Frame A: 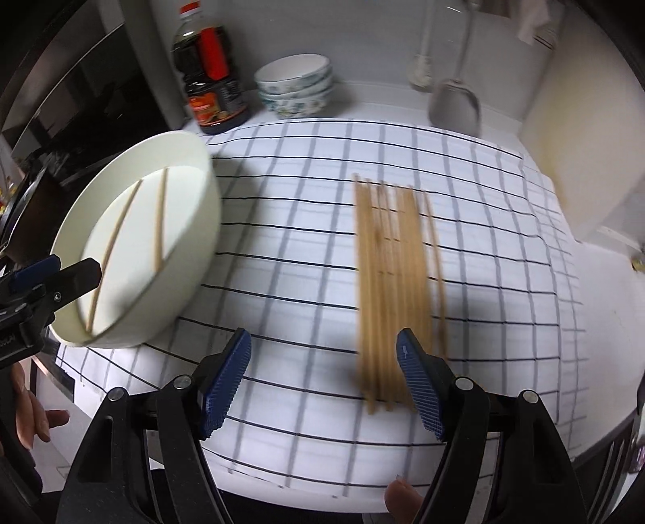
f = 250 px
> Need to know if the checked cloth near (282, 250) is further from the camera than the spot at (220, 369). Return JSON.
{"value": true}
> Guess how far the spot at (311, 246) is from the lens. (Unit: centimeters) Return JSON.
{"value_cm": 24.7}
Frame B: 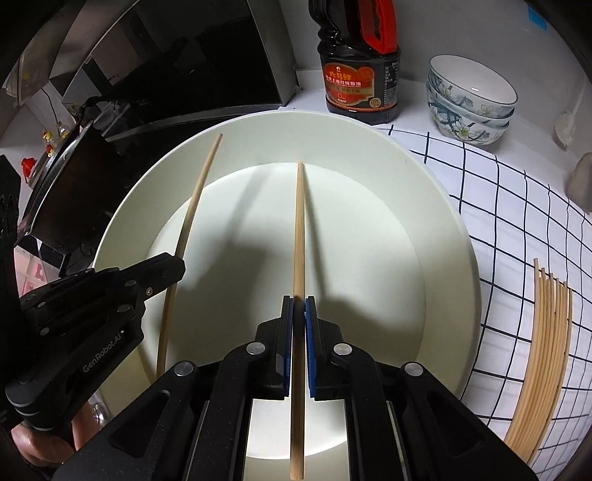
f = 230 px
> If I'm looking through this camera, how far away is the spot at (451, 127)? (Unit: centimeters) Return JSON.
{"value_cm": 18.7}
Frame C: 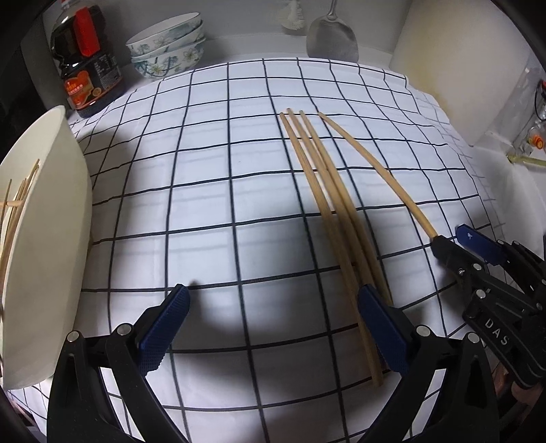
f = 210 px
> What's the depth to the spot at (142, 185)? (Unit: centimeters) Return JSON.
{"value_cm": 14.5}
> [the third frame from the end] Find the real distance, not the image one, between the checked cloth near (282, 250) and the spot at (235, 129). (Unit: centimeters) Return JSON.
{"value_cm": 27.1}
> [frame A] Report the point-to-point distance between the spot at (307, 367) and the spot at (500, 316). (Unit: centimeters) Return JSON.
{"value_cm": 19.7}
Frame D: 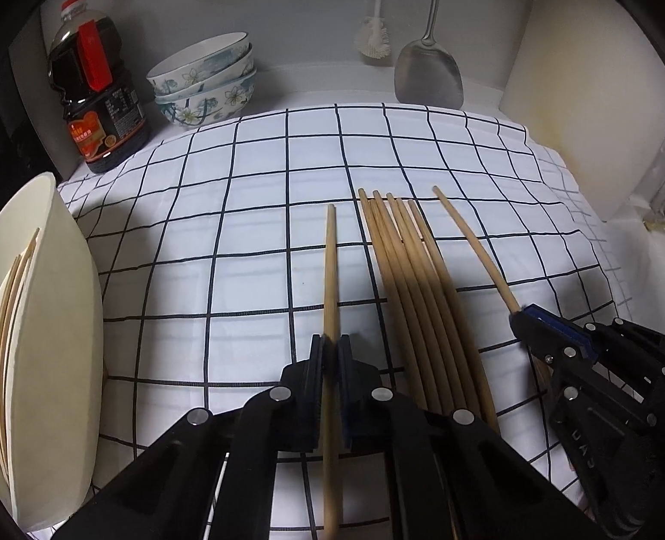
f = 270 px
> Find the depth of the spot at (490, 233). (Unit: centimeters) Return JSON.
{"value_cm": 17.1}
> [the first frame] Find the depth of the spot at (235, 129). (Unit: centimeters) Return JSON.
{"value_cm": 35.2}
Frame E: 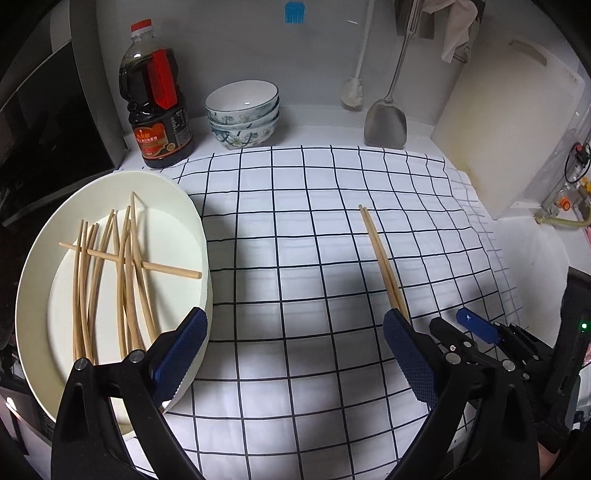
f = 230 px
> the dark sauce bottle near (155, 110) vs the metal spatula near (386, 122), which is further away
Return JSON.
{"value": "metal spatula"}
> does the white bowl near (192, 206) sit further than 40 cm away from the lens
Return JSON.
{"value": false}
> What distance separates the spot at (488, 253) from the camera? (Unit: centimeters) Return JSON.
{"value_cm": 28.0}
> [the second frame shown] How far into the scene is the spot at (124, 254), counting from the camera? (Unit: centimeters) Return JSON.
{"value_cm": 18.0}
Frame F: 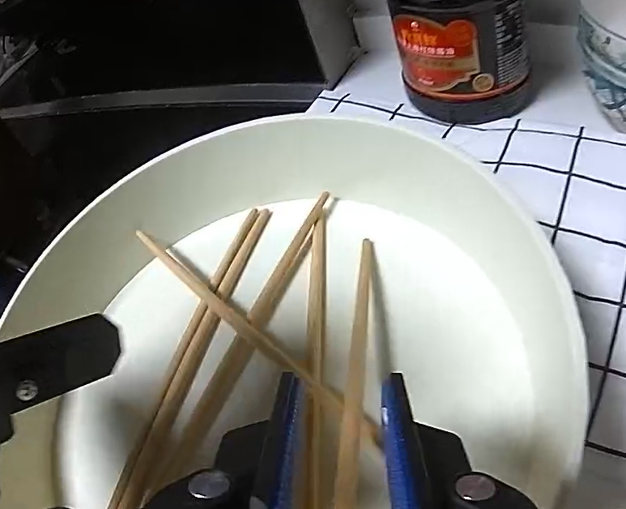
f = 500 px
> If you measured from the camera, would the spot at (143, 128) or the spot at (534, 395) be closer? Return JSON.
{"value": "spot at (534, 395)"}
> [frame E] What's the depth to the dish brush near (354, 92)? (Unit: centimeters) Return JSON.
{"value_cm": 35.0}
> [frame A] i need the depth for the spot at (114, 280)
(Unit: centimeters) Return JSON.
{"value_cm": 21.9}
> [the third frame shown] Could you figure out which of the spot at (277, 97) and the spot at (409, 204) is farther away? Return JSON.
{"value": "spot at (277, 97)"}
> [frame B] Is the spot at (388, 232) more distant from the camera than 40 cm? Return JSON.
{"value": false}
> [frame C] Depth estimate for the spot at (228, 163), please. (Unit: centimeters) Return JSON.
{"value_cm": 15.7}
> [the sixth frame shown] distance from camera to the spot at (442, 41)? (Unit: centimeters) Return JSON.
{"value_cm": 29.3}
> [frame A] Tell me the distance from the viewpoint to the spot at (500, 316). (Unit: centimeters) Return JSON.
{"value_cm": 20.3}
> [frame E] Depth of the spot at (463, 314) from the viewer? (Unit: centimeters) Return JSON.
{"value_cm": 17.8}
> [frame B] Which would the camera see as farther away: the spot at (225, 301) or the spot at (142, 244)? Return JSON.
{"value": "spot at (142, 244)"}
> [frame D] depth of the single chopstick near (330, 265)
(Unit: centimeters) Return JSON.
{"value_cm": 15.1}
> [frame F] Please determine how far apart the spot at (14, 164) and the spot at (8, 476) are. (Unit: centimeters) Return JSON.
{"value_cm": 23.8}
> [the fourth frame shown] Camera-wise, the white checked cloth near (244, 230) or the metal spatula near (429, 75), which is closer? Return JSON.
{"value": "white checked cloth"}
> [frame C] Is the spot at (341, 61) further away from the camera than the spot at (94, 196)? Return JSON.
{"value": true}
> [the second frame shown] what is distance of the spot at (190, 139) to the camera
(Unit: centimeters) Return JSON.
{"value_cm": 17.9}
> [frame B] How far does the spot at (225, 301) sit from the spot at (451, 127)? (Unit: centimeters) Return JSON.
{"value_cm": 29.8}
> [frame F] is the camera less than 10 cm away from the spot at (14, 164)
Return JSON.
{"value": false}
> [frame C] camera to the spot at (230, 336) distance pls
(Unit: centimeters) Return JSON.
{"value_cm": 10.5}
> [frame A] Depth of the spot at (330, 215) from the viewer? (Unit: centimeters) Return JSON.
{"value_cm": 26.2}
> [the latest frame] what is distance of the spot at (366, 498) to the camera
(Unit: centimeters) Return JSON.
{"value_cm": 18.7}
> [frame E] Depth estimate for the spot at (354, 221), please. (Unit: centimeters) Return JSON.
{"value_cm": 28.7}
